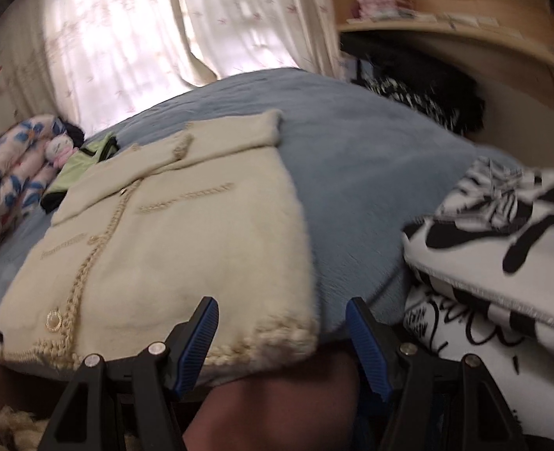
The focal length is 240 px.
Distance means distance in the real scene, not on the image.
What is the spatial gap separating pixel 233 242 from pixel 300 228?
5.4 centimetres

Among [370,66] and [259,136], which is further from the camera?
[370,66]

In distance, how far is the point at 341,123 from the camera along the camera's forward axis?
1.327ft

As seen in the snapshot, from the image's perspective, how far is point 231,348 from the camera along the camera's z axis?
11.9 cm

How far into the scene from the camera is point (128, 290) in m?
0.17

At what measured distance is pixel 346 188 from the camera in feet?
0.74

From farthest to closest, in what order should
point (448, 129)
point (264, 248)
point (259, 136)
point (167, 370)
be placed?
point (448, 129), point (259, 136), point (264, 248), point (167, 370)

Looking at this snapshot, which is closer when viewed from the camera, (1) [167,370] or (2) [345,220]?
(1) [167,370]

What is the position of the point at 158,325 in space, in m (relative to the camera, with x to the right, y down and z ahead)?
(-0.084, 0.069, 0.142)

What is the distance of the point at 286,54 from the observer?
1223 mm

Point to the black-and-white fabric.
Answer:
(515, 242)

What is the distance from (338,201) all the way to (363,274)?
8.4cm

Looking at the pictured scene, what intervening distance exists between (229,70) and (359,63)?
762mm

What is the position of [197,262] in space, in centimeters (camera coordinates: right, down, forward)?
(-6.3, 2.8, 17.9)

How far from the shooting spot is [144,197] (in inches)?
12.23

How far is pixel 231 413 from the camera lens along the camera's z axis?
9.7cm

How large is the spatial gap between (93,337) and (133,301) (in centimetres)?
5.3

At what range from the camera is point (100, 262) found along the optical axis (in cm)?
20.2
